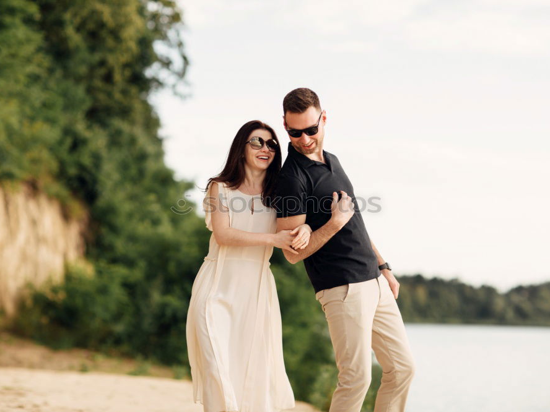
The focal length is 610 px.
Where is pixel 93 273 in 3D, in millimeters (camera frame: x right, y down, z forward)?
(-4993, 1863, 16870)

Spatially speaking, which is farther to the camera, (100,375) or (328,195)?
(100,375)

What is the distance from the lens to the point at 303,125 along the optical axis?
3996 millimetres

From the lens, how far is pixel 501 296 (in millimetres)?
47214

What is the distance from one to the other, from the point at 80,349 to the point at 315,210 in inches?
499

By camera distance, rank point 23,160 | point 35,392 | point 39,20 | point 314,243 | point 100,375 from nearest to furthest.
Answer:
point 314,243
point 35,392
point 100,375
point 23,160
point 39,20

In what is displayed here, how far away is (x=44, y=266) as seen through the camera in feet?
52.3

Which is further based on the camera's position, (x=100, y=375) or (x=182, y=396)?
(x=100, y=375)

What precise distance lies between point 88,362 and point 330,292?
1143cm

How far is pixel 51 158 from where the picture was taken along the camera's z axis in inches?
645

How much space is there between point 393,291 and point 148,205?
54.3 feet

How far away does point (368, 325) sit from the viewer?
3.91 m

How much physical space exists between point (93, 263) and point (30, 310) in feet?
12.2

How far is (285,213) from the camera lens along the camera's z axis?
3951mm

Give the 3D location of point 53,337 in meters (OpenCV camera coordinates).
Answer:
(-5.41, 3.22, 15.02)

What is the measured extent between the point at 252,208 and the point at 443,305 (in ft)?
128

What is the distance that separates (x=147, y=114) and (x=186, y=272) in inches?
337

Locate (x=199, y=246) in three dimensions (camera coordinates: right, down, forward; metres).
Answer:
(-2.00, 1.08, 16.29)

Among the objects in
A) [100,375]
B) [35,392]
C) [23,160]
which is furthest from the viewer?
[23,160]

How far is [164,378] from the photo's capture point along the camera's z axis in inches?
490

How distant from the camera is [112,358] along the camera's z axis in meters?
14.9

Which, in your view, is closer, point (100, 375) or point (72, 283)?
point (100, 375)

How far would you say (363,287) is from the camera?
3925 mm
